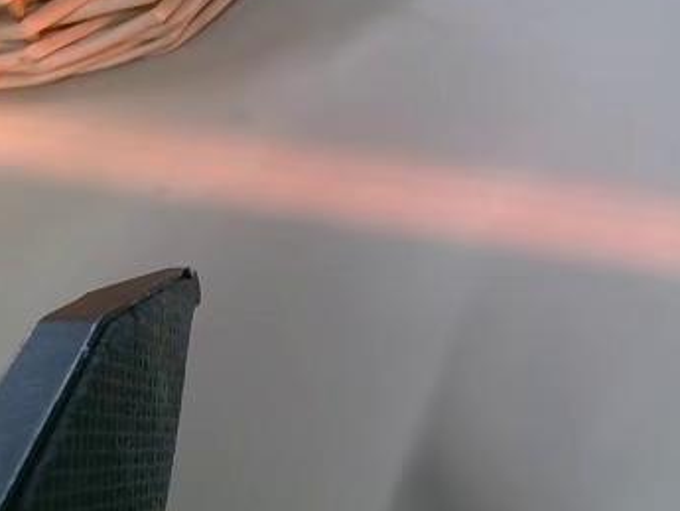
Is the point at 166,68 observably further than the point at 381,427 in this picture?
Yes

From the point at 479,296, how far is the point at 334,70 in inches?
3.39

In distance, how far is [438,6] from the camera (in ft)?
0.781

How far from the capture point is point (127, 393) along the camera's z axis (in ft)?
0.254

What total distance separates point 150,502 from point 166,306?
0.021 metres

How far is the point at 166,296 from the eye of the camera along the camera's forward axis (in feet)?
0.296

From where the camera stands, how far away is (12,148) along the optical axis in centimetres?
20.1

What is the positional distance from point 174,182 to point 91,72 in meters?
0.052

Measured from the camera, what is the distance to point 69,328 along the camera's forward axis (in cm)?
7.5

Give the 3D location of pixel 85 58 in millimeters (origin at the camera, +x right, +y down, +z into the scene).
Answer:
(-67, -52, 209)

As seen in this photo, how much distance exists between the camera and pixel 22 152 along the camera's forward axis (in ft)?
0.655

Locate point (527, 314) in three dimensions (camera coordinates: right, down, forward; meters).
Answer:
(0.040, 0.013, 0.163)

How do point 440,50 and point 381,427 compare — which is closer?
point 381,427

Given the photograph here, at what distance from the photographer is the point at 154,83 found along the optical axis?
0.215 m

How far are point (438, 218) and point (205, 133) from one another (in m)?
0.064

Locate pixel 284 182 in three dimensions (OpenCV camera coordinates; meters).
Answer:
(-0.013, -0.018, 0.192)

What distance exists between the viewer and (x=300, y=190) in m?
0.190

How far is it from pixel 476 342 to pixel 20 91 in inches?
5.55

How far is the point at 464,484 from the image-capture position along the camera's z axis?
0.139 metres

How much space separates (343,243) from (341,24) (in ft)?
0.278
